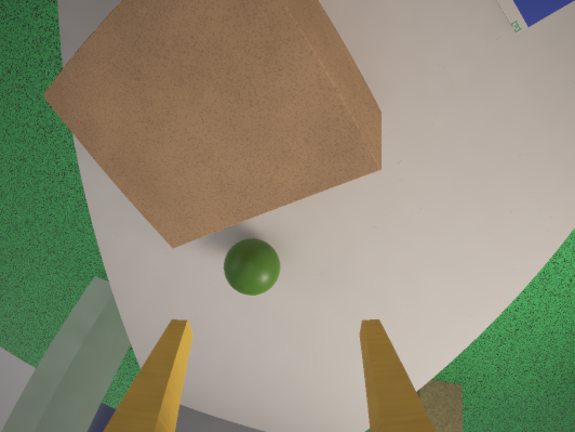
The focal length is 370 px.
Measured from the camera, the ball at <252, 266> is 332 millimeters away.
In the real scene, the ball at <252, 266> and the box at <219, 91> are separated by 184 millimeters, point to point.
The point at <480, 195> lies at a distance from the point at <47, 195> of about 1678 millimeters.
